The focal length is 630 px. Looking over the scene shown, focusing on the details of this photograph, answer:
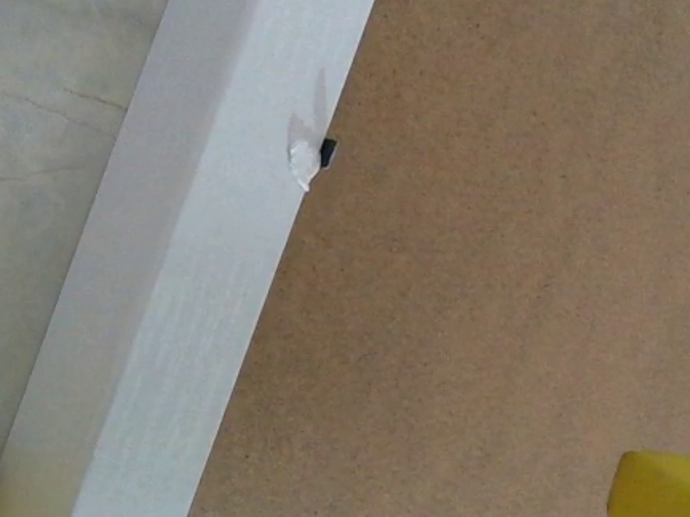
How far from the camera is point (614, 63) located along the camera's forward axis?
0.184 metres

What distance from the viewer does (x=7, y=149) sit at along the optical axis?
82 mm

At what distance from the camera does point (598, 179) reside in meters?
0.191

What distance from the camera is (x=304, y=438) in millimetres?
133

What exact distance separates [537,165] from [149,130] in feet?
0.374

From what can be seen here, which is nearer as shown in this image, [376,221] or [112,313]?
[112,313]

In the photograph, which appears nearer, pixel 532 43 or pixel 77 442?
pixel 77 442

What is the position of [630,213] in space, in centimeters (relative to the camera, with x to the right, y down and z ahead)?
(9.1, -1.5, 20.9)

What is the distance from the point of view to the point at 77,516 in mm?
75

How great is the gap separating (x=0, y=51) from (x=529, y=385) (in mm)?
165

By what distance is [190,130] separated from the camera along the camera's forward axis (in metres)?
0.078

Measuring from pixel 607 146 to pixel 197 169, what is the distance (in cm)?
15.2

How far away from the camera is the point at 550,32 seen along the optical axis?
0.525ft

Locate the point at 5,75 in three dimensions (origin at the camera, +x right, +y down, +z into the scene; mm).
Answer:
(-45, -25, 80)

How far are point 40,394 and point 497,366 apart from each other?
0.412 ft

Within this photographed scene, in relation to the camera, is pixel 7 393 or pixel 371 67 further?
pixel 371 67

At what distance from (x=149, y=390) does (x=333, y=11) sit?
5.4 centimetres

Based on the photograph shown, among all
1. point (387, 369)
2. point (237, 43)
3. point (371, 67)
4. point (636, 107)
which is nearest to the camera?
point (237, 43)

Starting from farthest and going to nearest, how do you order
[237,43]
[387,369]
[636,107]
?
1. [636,107]
2. [387,369]
3. [237,43]

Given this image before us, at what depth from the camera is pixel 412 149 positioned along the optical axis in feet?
0.445

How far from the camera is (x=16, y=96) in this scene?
8.1 centimetres

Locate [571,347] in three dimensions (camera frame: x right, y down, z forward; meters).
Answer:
(0.070, 0.028, 0.202)
